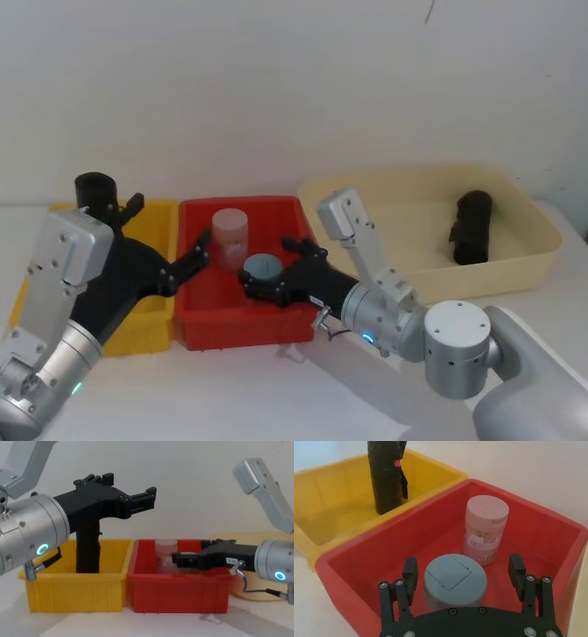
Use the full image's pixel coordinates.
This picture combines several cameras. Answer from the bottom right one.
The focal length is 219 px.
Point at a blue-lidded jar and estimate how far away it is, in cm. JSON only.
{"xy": [454, 581], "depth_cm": 16.5}
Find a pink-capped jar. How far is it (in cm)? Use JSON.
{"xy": [484, 528], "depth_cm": 24.6}
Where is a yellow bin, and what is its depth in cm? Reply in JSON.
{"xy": [326, 500], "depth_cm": 35.0}
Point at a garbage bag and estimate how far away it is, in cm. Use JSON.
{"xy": [386, 456], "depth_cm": 29.8}
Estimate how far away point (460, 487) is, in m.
0.315
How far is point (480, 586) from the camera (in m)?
0.163
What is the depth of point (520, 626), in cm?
10.1
